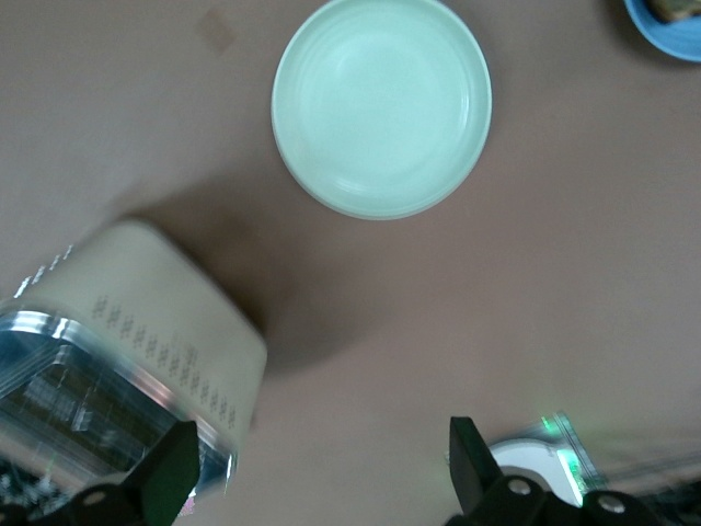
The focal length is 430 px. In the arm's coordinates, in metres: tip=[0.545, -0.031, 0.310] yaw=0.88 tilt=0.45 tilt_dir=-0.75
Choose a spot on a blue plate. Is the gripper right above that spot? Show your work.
Blue plate: pixel (670, 25)
Spot straight below the gripper: (350, 174)
Gap right in the image ≈ 0.274 m
Gap up in the image ≈ 0.125 m
Image right, in the arm's axes = (cos(yaw), sin(yaw)) = (cos(0.88), sin(0.88)) = (0.637, 0.771)
Image up, in the arm's axes = (-sin(yaw), cos(yaw)) = (-0.771, 0.637)
Move = gap right · image right + gap up · image up = 0.274 · (0.637, 0.771) + 0.125 · (-0.771, 0.637) = (0.078, 0.291) m
New position = tip + move = (0.545, -0.031) + (0.078, 0.291) = (0.623, 0.260) m
Distance to move = √(0.078² + 0.291²) = 0.301 m
Lined up (within 0.02 m)? 0.301 ≥ 0.02, so no
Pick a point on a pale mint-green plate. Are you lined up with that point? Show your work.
Pale mint-green plate: pixel (381, 103)
Spot straight below the gripper: (350, 174)
Gap right in the image ≈ 0.030 m
Gap up in the image ≈ 0.067 m
Image right, in the arm's axes = (cos(yaw), sin(yaw)) = (cos(0.88), sin(0.88)) = (0.637, 0.771)
Image up, in the arm's axes = (-sin(yaw), cos(yaw)) = (-0.771, 0.637)
Move = gap right · image right + gap up · image up = 0.030 · (0.637, 0.771) + 0.067 · (-0.771, 0.637) = (-0.033, 0.066) m
New position = tip + move = (0.545, -0.031) + (-0.033, 0.066) = (0.512, 0.035) m
Distance to move = √((-0.033)² + 0.066²) = 0.074 m
Lined up (within 0.02 m)? 0.074 ≥ 0.02, so no
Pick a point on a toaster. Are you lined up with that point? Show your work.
Toaster: pixel (122, 341)
Spot straight below the gripper: (350, 174)
Gap right in the image ≈ -0.186 m
Gap up in the image ≈ -0.087 m
Image right, in the arm's axes = (cos(yaw), sin(yaw)) = (cos(0.88), sin(0.88)) = (0.637, 0.771)
Image up, in the arm's axes = (-sin(yaw), cos(yaw)) = (-0.771, 0.637)
Move = gap right · image right + gap up · image up = -0.186 · (0.637, 0.771) + (-0.087) · (-0.771, 0.637) = (-0.051, -0.199) m
New position = tip + move = (0.545, -0.031) + (-0.051, -0.199) = (0.494, -0.230) m
Distance to move = √((-0.051)² + (-0.199)²) = 0.205 m
Lined up (within 0.02 m)? 0.205 ≥ 0.02, so no
